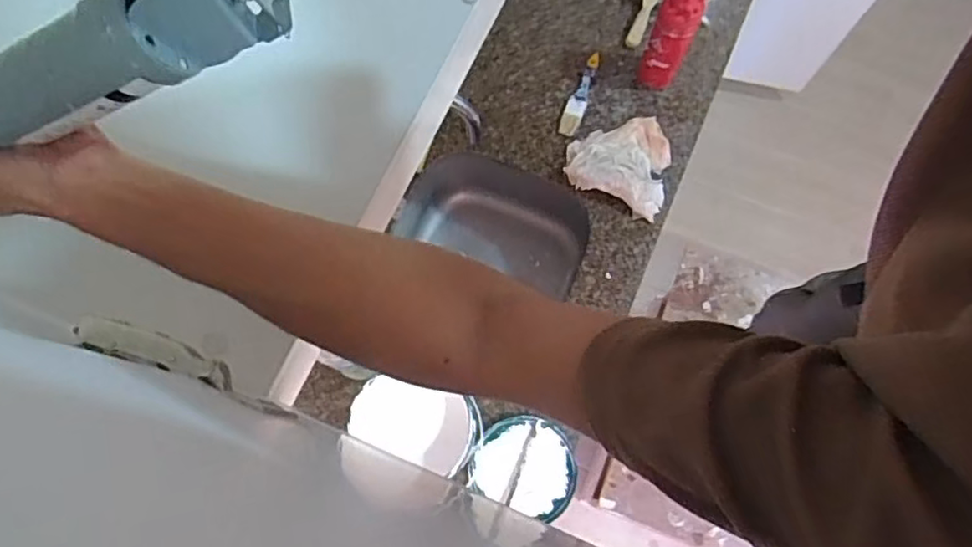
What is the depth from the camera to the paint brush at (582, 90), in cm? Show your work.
Edges: (598, 52), (563, 136)
Physical size across the line of sight ≈ 18.1 cm
Size in the image = √((598 − 563)² + (136 − 52)²) = 91 px
Focal length ≈ 640 px
Distance = focal length × physical size ÷ size in the image = 640 × 18.1 ÷ 91 = 127.3 cm
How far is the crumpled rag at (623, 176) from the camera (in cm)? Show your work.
Edges: (563, 167), (668, 166)
Physical size across the line of sight ≈ 20.1 cm
Size in the image = √((668 − 563)² + (167 − 166)²) = 105 px
Distance = focal length × physical size ÷ size in the image = 640 × 20.1 ÷ 105 = 122.5 cm
